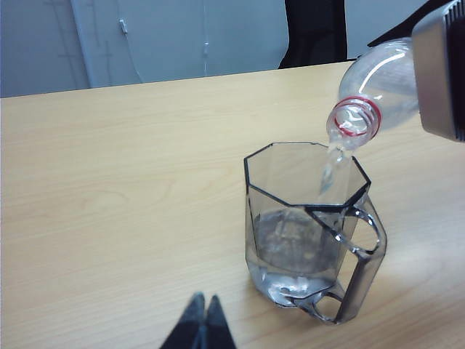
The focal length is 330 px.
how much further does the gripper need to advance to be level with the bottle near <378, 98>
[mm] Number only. 149
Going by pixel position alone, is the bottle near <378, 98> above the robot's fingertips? yes
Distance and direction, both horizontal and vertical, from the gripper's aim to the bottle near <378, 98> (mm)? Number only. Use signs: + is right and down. 99, -18
